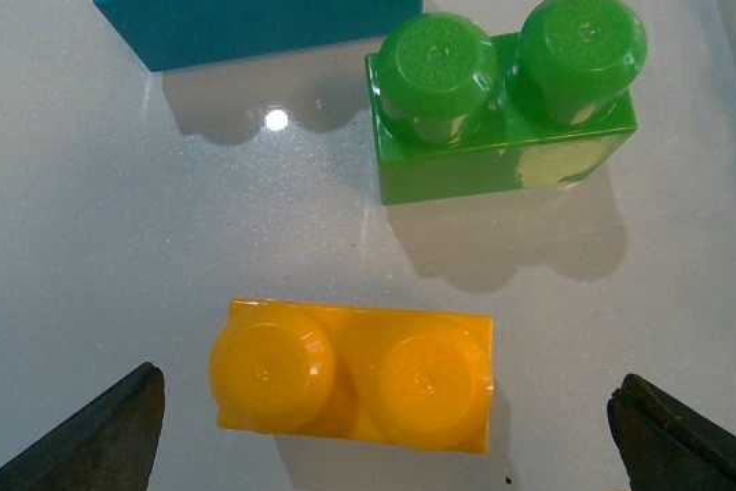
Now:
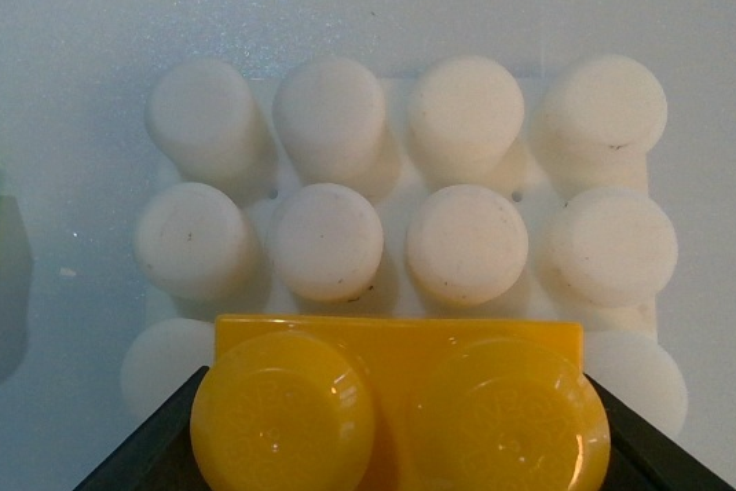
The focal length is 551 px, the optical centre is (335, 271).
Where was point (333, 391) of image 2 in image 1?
moved
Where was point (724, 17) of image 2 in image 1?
out of view
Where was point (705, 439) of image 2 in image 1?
out of view
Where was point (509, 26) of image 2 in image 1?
out of view
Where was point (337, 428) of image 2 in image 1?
moved
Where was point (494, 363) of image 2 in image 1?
moved
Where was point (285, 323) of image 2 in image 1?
moved
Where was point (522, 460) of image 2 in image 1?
moved
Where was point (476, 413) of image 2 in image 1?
moved
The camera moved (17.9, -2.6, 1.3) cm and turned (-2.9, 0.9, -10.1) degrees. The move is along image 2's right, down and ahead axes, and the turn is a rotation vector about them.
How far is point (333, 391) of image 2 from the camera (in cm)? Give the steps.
Same point in image 1: it moved, so can't triangulate
Depth by eye ≈ 7.3 cm
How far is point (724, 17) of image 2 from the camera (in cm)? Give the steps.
Same point in image 1: out of view, so can't triangulate
Depth by eye ≈ 15.3 cm
